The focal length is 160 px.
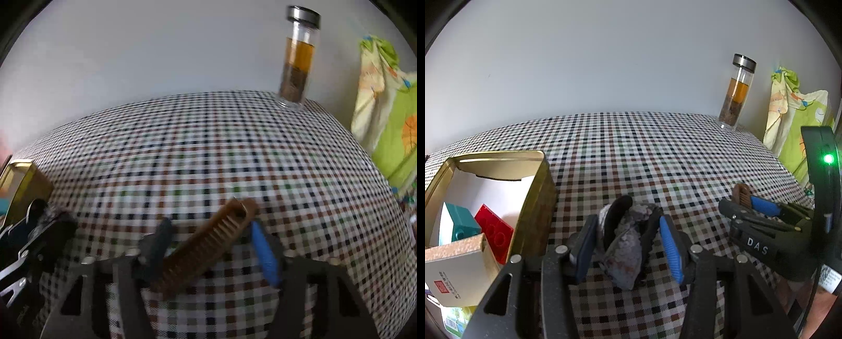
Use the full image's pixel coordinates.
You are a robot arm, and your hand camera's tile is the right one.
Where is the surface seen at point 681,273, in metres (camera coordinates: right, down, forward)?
(0.025, 0.045, 0.063)

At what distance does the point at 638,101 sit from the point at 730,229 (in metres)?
0.316

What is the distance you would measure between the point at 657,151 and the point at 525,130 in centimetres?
25.5

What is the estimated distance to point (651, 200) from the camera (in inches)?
6.69

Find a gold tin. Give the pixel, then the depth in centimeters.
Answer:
(539, 197), 11.1 centimeters

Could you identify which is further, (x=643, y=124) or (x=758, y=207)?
(x=643, y=124)

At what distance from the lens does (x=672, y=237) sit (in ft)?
0.285

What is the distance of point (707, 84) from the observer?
1.063 feet

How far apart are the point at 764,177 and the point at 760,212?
110 millimetres

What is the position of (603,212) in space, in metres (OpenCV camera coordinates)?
(-0.017, 0.023, 0.104)

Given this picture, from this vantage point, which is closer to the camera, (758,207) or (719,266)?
(719,266)

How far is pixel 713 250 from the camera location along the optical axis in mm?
130

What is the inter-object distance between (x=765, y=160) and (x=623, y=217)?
378 mm

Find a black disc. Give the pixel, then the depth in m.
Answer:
(614, 219), 0.105 m

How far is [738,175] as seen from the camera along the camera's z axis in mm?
219

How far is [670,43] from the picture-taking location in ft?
0.790

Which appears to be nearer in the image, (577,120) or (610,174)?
(610,174)

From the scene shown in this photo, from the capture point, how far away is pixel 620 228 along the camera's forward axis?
0.105 m

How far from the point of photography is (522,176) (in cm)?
15.2
